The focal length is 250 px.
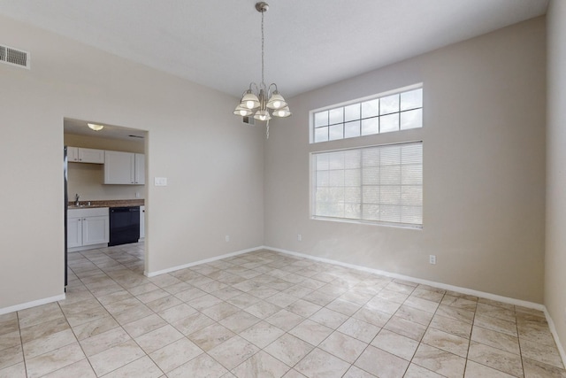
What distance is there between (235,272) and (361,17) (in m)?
3.81

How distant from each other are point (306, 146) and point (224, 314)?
321cm

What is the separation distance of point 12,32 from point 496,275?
20.0ft

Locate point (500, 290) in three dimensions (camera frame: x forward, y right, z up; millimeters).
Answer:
(2951, 2556, -1193)

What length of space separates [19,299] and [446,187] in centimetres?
525

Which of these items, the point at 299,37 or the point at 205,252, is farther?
the point at 205,252

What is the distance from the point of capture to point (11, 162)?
2762 millimetres

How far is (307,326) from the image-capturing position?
246cm

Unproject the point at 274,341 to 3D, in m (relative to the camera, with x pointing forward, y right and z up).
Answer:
(2.22, -0.07, -1.34)

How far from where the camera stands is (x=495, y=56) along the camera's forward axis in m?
2.97

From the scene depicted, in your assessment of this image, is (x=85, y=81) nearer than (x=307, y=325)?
No

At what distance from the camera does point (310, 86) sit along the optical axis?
457 cm

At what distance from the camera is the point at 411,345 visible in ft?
7.04

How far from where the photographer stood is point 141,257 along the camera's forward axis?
4.96 metres

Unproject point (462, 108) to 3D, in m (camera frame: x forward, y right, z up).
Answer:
(3.17, 2.27, 1.01)

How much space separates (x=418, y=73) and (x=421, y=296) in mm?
2967

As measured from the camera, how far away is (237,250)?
16.8 ft

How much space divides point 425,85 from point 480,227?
78.1 inches

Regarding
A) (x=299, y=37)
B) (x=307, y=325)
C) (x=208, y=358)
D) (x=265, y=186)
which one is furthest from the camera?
(x=265, y=186)

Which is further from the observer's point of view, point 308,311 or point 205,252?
point 205,252

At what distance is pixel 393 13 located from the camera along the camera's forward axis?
2.65 meters

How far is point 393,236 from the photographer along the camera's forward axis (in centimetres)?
375

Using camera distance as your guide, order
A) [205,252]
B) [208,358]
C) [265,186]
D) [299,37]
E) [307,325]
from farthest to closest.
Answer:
[265,186] > [205,252] > [299,37] > [307,325] > [208,358]
